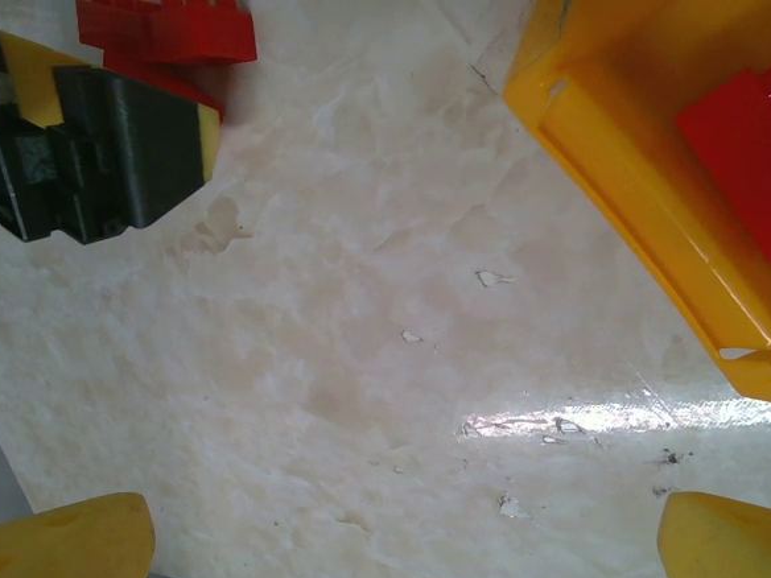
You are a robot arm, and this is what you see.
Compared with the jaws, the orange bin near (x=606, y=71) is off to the right.
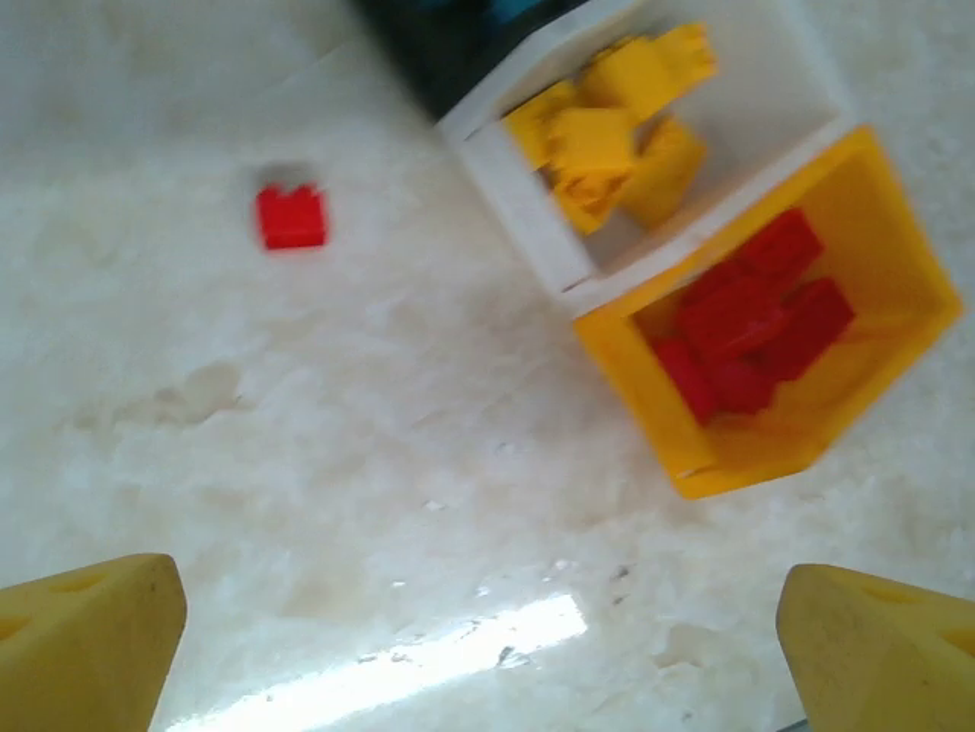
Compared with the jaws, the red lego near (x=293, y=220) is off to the left.
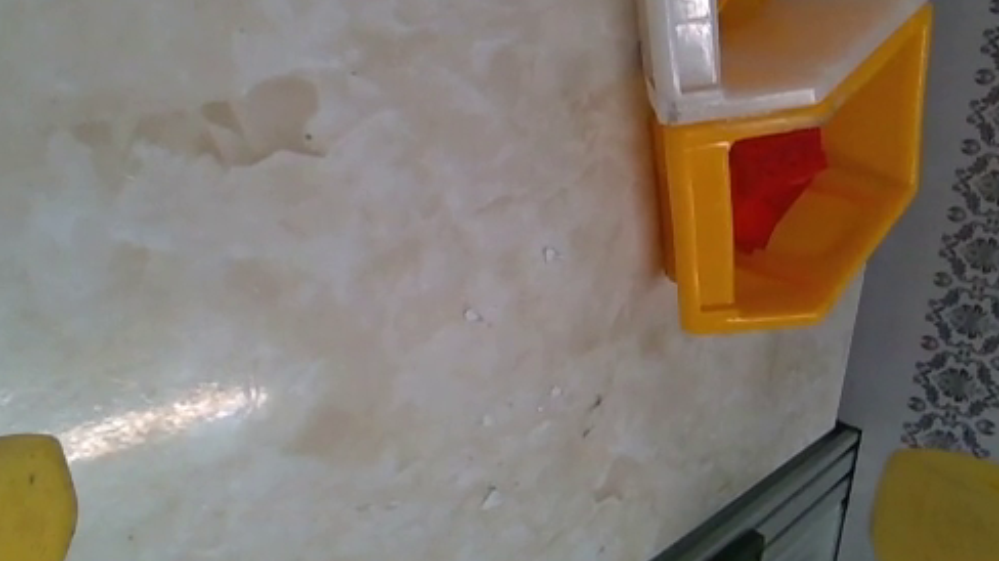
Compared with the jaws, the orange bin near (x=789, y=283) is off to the right.
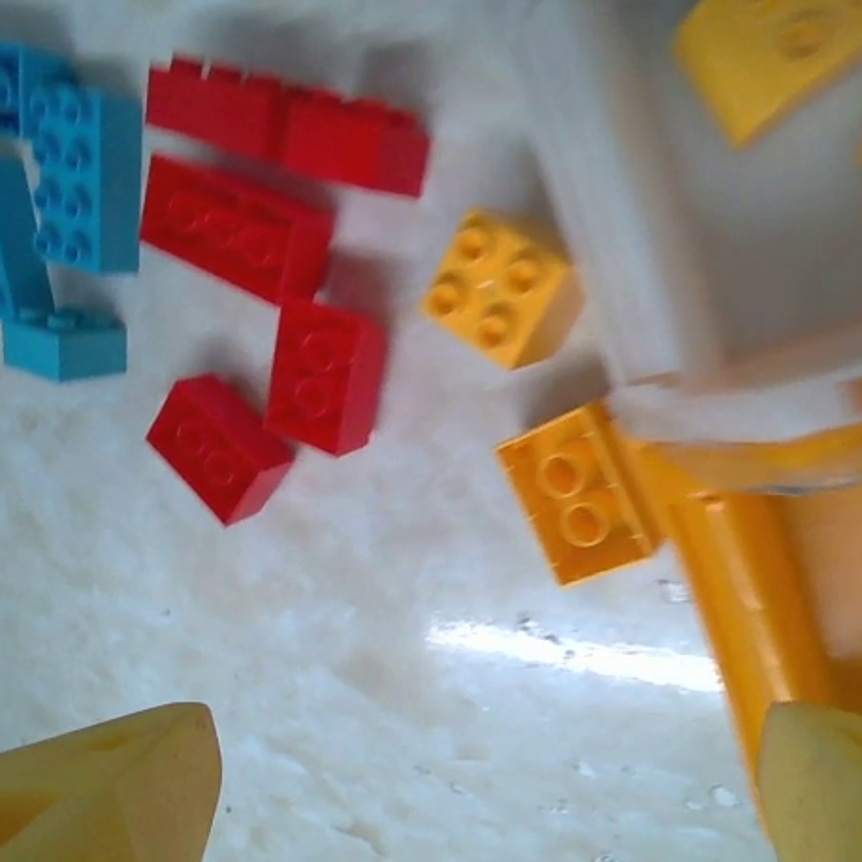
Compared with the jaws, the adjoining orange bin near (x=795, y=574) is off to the right.
